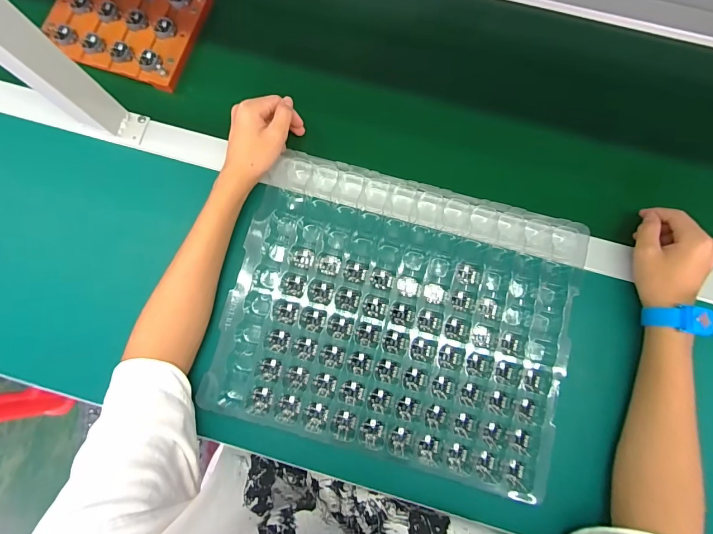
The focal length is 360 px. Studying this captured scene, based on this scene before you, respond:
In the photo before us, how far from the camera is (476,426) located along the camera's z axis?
392 millimetres

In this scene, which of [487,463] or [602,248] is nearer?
[487,463]

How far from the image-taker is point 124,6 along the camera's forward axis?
1.594 feet

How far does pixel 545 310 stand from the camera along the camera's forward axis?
1.347 ft

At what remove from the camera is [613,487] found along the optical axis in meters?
0.377

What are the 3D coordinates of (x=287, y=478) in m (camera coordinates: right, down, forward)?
(-0.078, 0.241, 0.415)

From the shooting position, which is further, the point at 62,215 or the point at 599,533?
the point at 62,215

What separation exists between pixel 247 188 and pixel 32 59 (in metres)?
0.222

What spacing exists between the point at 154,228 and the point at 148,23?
30.1cm

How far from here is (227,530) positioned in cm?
30.0

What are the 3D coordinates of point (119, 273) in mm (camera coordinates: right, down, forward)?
(-388, 11, 596)

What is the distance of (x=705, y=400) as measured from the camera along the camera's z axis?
556 mm

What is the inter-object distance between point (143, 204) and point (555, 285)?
62.8 cm

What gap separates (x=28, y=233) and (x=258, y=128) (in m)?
0.384

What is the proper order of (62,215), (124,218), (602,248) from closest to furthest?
(602,248)
(62,215)
(124,218)

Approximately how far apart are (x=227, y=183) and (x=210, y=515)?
31.0 cm

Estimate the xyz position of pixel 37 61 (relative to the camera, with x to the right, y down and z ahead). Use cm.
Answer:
(-30.3, -19.6, 34.7)

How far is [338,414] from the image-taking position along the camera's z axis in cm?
39.5

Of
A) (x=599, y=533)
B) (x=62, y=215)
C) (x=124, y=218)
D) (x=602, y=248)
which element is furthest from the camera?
(x=124, y=218)

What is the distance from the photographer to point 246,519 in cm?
32.7

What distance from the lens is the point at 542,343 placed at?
0.404 metres

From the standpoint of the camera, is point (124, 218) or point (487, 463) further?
point (124, 218)

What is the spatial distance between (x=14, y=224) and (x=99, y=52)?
25.9 cm
